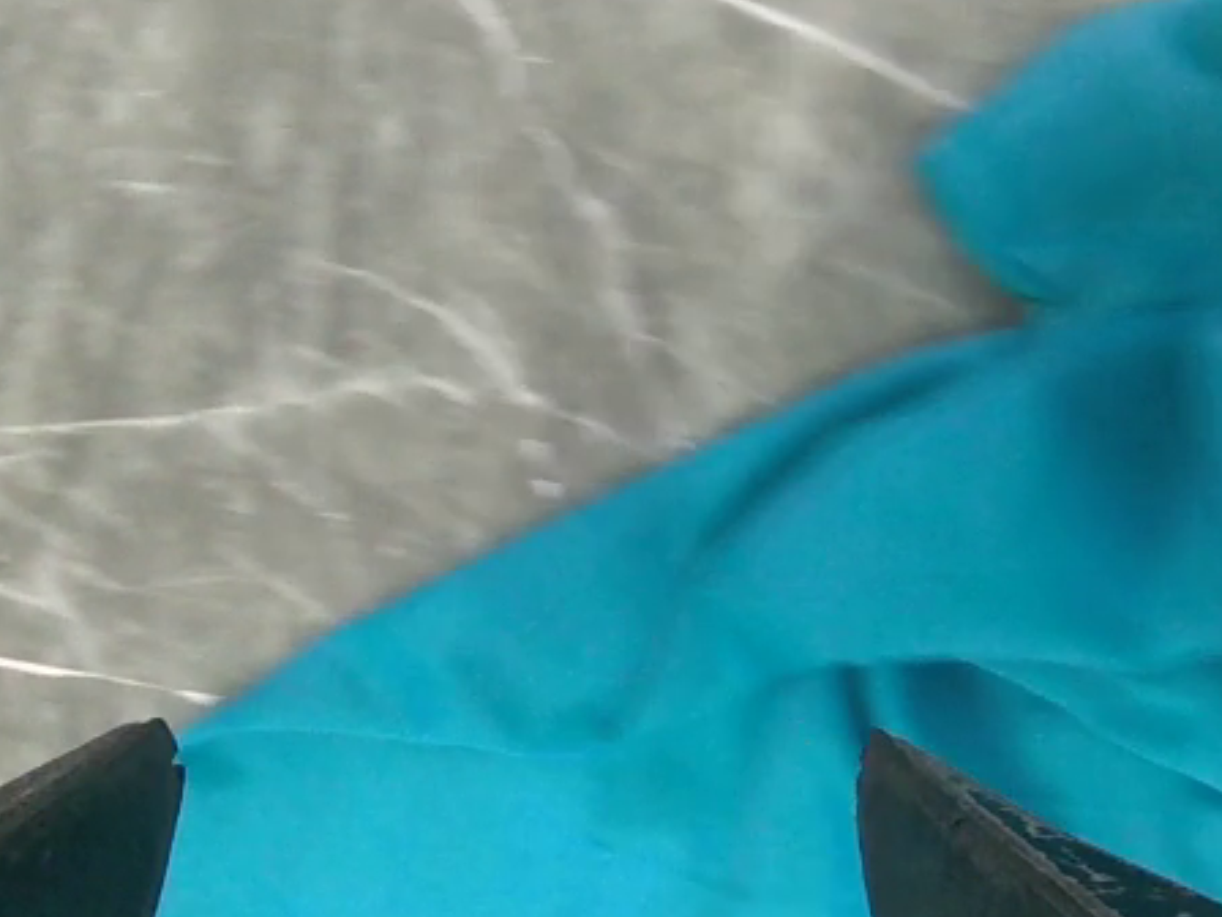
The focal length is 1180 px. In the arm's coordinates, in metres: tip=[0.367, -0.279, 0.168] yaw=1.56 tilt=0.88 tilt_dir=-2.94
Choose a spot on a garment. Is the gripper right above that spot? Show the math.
Garment: pixel (936, 571)
Spot straight below the gripper: (683, 677)
Gap right in the picture ≈ 0.057 m
Gap up in the picture ≈ 0.025 m
Picture right, in the arm's axes = (cos(yaw), sin(yaw)) = (cos(1.56), sin(1.56)) = (0.011, 1.000)
Picture up, in the arm's axes = (-sin(yaw), cos(yaw)) = (-1.000, 0.011)
Move = gap right × picture right + gap up × picture up = 0.057 × (0.011, 1.000) + 0.025 × (-1.000, 0.011) = (-0.024, 0.057) m
New position = tip + move = (0.367, -0.279) + (-0.024, 0.057) = (0.343, -0.222) m
Length of the move = √((-0.024)² + 0.057²) = 0.062 m
Lined up (within 0.02 m)? 0.062 ≥ 0.02, so no
